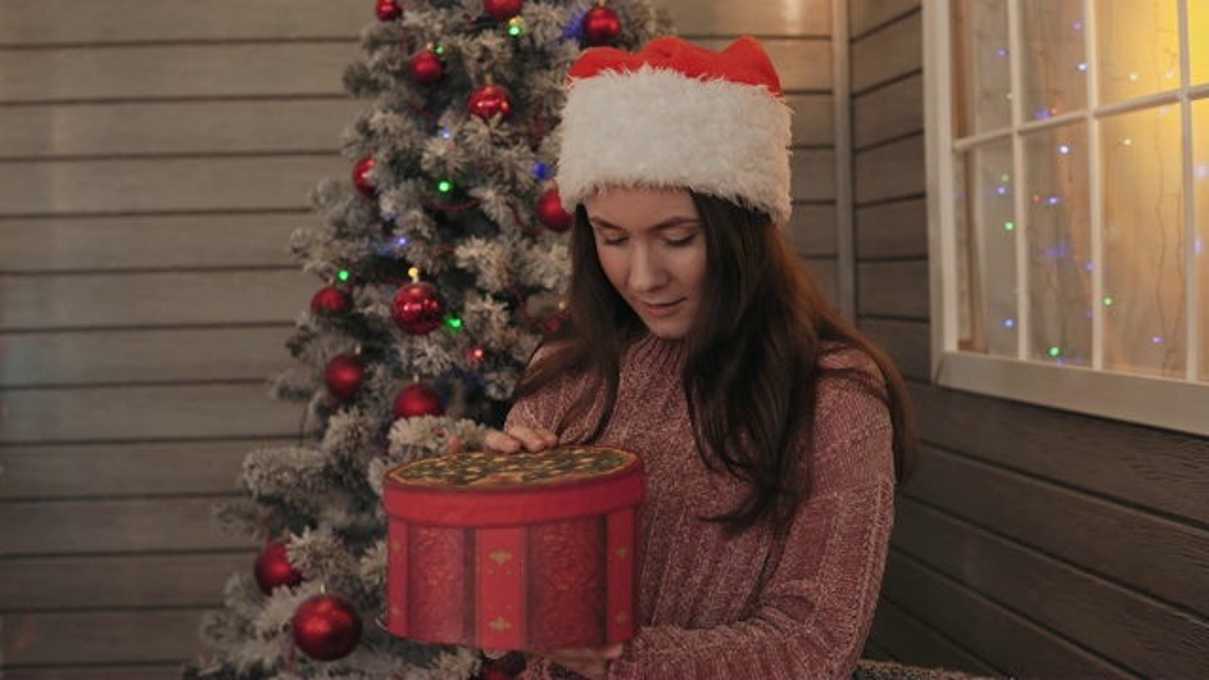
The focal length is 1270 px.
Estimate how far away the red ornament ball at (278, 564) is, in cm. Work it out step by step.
Edge pixels: (271, 541), (292, 586)
Real size: about 10.1 cm
Size in pixels = sqrt((292 - 271)^2 + (586 - 541)^2) = 50 px
Distance from the camera = focal length * real size / size in pixels = 1270 * 10.1 / 50 = 256.5 cm
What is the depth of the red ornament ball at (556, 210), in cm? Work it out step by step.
Edge pixels: (542, 193), (564, 232)
Real size: about 8.3 cm
Size in pixels = sqrt((564 - 542)^2 + (232 - 193)^2) = 45 px
Distance from the camera = focal length * real size / size in pixels = 1270 * 8.3 / 45 = 234.2 cm
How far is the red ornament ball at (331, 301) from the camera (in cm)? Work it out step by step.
Edge pixels: (310, 301), (353, 301)
Real size: about 8.4 cm
Size in pixels = 353 - 310 = 43 px
Distance from the camera = focal length * real size / size in pixels = 1270 * 8.4 / 43 = 248.1 cm
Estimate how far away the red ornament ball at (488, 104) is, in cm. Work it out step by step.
Edge pixels: (467, 103), (510, 103)
Real size: about 8.2 cm
Size in pixels = 510 - 467 = 43 px
Distance from the camera = focal length * real size / size in pixels = 1270 * 8.2 / 43 = 242.2 cm
